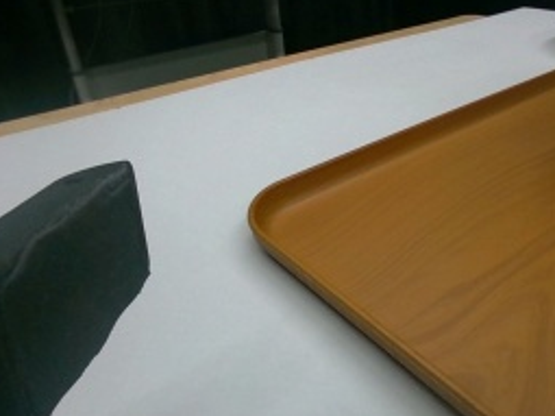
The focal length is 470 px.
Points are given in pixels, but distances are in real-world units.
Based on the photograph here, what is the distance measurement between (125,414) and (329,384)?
0.06m

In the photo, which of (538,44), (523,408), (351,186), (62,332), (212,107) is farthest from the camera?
(538,44)

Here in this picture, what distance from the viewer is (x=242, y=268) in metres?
0.21

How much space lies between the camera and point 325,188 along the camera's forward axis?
25.4 centimetres

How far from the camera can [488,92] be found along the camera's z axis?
372mm

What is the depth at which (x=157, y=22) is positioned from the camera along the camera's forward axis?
172.7cm

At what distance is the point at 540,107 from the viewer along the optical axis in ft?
1.07

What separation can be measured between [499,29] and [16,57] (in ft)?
4.95

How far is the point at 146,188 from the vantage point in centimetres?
28.6

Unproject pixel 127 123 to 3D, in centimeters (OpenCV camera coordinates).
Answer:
(-11.3, -6.6, 38.3)

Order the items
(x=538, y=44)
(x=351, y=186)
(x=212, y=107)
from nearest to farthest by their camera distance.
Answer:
1. (x=351, y=186)
2. (x=212, y=107)
3. (x=538, y=44)

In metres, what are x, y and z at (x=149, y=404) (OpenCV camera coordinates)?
(-0.040, 0.062, 0.158)

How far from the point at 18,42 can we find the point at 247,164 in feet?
5.13

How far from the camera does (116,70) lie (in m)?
1.66

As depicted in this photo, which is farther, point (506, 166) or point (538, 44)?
point (538, 44)

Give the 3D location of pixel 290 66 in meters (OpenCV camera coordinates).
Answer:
(0.015, -0.145, 0.484)

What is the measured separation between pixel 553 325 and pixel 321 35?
173.5 centimetres

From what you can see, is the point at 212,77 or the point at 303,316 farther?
the point at 212,77

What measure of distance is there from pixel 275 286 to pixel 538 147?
192mm

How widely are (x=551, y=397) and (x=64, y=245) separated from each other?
0.14 m

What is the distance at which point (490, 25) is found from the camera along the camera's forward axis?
1.898ft

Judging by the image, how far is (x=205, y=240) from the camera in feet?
0.76
